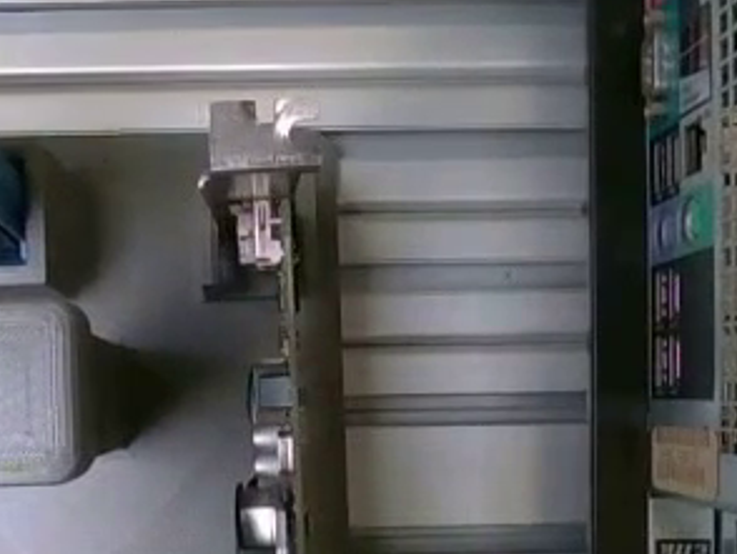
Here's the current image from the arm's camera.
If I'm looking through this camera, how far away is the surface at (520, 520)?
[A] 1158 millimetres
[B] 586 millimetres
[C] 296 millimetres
[C] 296 millimetres
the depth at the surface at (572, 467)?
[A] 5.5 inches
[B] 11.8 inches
[B] 11.8 inches
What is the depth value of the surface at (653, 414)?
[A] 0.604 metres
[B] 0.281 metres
[B] 0.281 metres
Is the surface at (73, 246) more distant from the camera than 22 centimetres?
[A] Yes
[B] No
[A] Yes
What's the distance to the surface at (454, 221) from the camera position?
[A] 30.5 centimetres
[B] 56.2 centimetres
[A] 30.5 centimetres
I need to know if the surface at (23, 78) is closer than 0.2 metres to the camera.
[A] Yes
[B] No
[B] No
